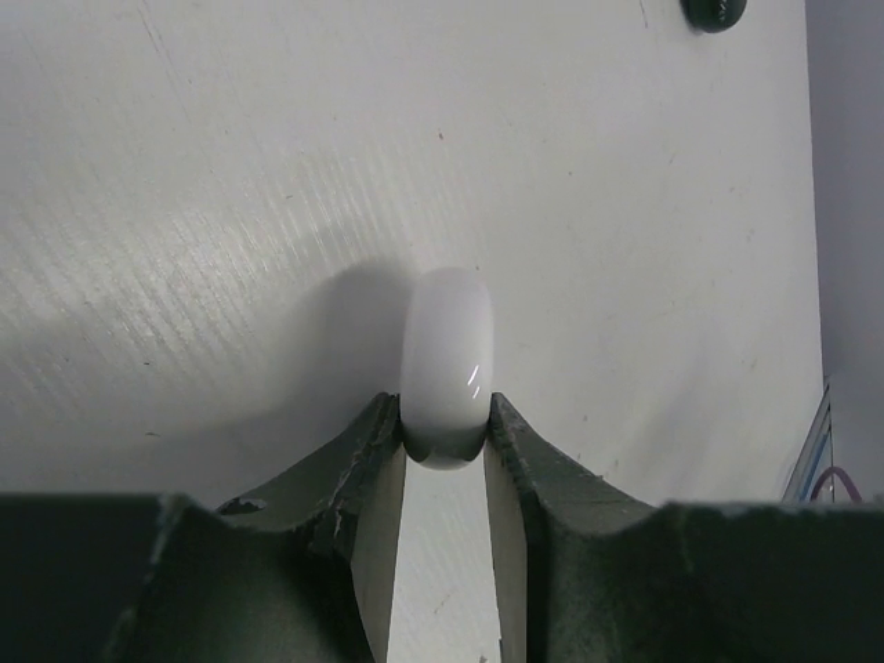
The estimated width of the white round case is 0.020 meters.
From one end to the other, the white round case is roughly 0.046 meters.
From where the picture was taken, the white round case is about 0.112 meters away.
